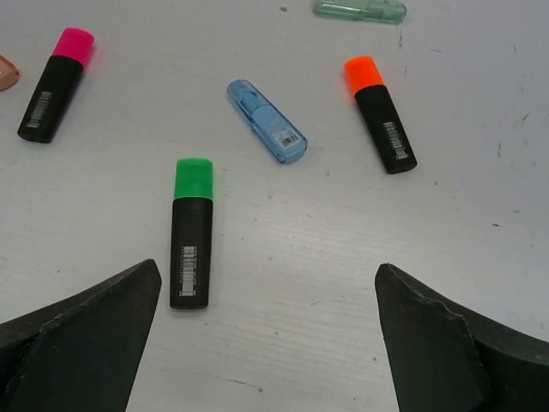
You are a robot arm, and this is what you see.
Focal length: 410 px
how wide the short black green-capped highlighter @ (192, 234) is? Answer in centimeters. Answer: About 2.7 cm.
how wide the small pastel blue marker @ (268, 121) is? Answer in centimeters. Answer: About 2.5 cm.
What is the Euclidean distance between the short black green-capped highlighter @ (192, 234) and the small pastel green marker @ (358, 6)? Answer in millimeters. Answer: About 262 mm.
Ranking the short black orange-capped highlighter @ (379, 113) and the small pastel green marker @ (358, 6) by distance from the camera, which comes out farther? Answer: The small pastel green marker.
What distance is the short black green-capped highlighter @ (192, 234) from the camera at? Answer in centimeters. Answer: About 26.6 cm.
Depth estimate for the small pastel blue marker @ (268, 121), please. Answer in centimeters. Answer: About 30.7 cm.
